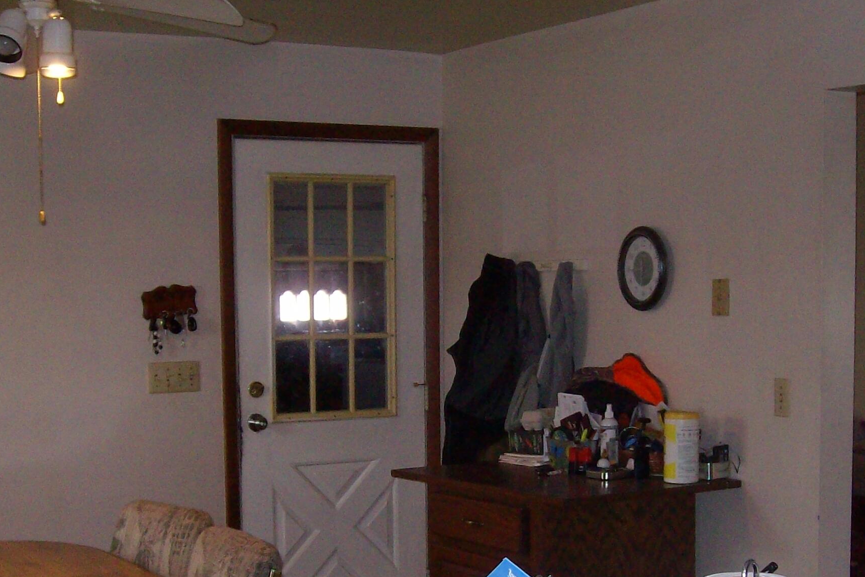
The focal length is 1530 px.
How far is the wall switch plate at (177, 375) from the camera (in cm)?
570.9
